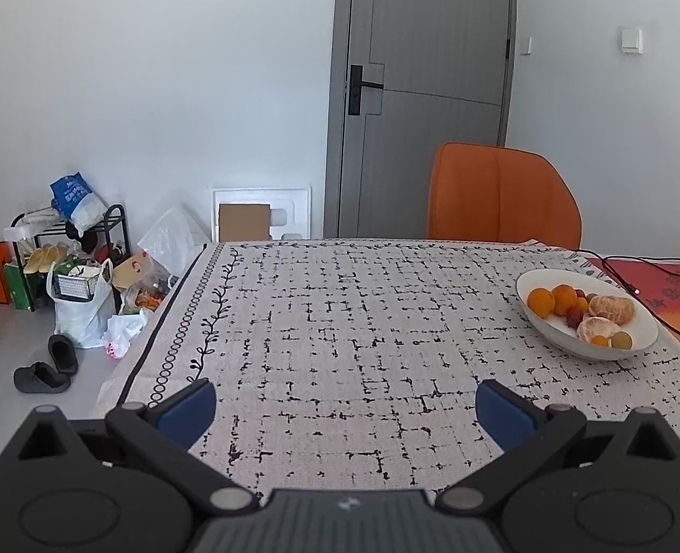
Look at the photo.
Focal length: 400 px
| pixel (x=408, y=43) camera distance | 5.2 ft |
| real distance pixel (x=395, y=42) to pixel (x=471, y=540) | 6.2 ft |
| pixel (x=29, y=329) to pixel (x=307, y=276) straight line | 6.0 ft |
